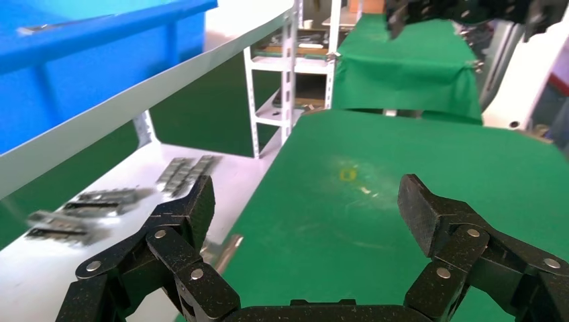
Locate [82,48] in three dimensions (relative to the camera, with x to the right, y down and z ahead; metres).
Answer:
(-0.136, -0.078, 0.195)

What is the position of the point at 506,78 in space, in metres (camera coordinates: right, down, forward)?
(1.147, -0.445, 1.499)

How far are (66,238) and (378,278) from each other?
567mm

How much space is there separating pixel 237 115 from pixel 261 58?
0.917 meters

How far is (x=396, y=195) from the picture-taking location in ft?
1.716

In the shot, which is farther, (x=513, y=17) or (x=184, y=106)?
(x=184, y=106)

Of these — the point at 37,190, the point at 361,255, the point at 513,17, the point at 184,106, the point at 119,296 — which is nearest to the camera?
the point at 119,296

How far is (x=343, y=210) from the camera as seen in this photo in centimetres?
49.7

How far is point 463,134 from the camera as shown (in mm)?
678

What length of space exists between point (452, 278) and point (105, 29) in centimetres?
24.8

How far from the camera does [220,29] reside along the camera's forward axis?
1.528ft

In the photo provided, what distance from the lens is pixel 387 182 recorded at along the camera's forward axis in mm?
551

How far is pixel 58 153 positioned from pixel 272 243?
31.0cm

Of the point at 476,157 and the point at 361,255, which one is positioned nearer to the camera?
the point at 361,255

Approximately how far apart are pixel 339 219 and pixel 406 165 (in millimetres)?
213

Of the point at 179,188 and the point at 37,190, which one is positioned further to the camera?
the point at 37,190

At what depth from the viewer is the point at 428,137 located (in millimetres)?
670

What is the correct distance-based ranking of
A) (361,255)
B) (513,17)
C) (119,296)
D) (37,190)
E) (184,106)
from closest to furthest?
(119,296)
(513,17)
(361,255)
(37,190)
(184,106)

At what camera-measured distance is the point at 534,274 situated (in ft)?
0.297

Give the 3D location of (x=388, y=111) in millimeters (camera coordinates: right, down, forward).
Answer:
(479, -248, 1346)

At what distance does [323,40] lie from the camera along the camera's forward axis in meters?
1.585

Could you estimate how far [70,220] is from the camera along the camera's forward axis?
0.578 meters

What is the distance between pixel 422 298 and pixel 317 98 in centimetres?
179.6
